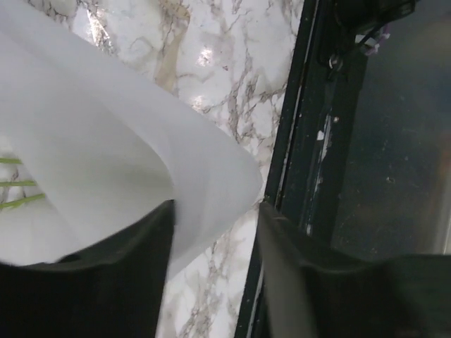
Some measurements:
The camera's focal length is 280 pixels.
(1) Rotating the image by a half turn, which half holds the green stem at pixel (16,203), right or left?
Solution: right
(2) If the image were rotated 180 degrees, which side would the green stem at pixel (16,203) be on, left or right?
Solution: right
